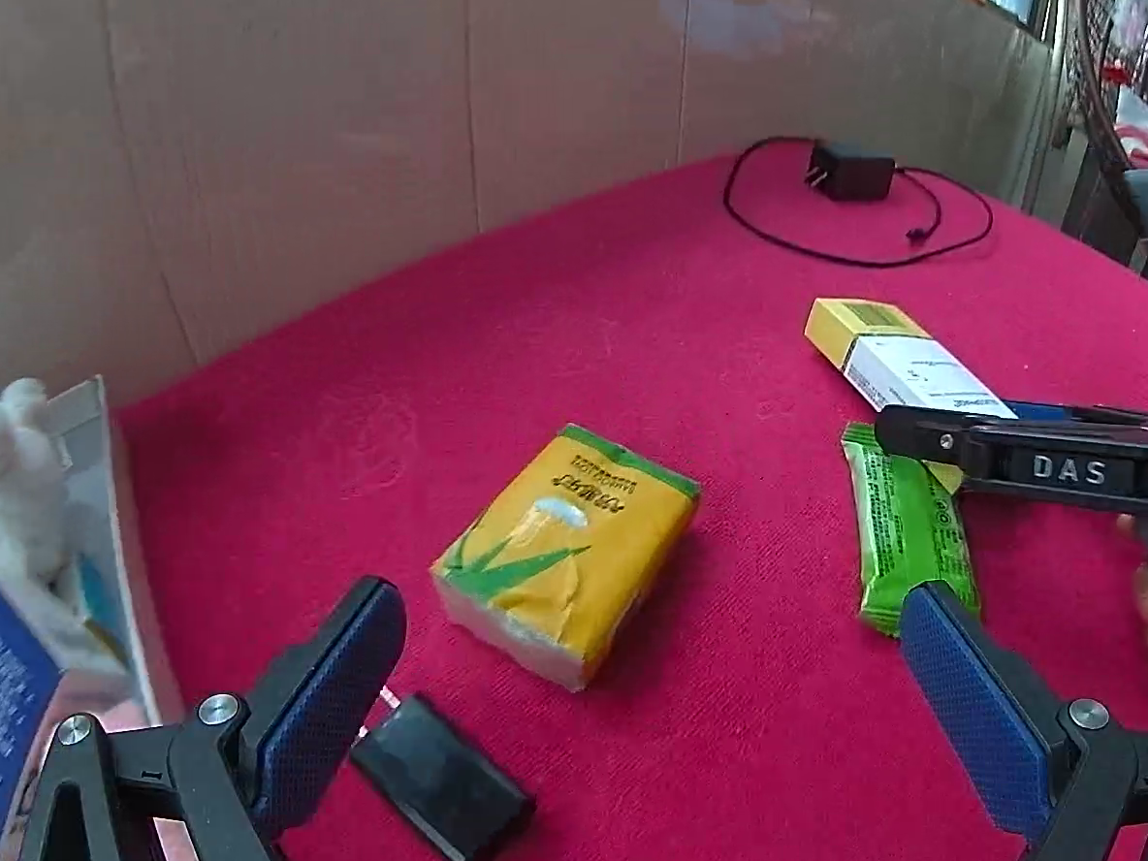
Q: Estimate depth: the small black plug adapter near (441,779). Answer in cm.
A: 12.1
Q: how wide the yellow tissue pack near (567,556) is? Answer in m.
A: 0.052
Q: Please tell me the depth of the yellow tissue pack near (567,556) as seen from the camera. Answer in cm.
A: 16.1
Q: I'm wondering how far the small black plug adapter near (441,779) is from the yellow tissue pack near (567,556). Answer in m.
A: 0.070
